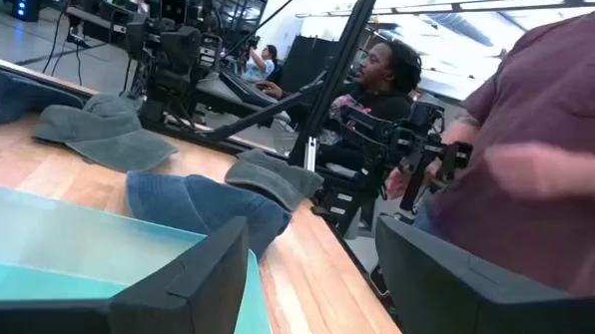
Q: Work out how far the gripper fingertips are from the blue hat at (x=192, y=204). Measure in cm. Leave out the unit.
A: 32.3
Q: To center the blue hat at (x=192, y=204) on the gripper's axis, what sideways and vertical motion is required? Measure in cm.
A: left by 12.0, down by 12.6
